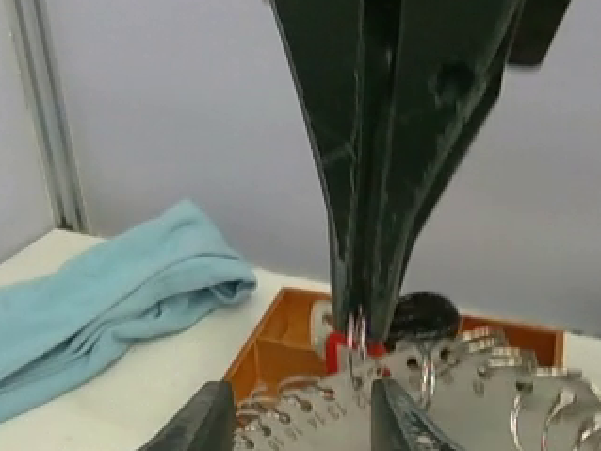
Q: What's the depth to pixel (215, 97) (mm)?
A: Approx. 837 mm
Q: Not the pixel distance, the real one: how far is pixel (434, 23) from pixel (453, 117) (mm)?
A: Approx. 23 mm
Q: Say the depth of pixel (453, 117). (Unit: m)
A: Approx. 0.152 m
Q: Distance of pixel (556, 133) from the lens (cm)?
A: Approx. 70.6 cm
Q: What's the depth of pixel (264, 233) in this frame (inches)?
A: Approx. 35.0 in
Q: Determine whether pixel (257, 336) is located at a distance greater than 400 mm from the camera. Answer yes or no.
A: Yes
